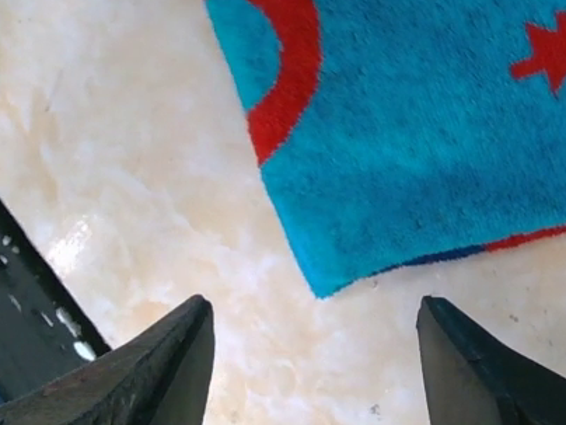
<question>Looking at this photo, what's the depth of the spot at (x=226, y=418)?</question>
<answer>26 centimetres</answer>
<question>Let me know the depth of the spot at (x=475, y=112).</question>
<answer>19 centimetres</answer>
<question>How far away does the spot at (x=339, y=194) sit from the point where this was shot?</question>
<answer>21 centimetres</answer>
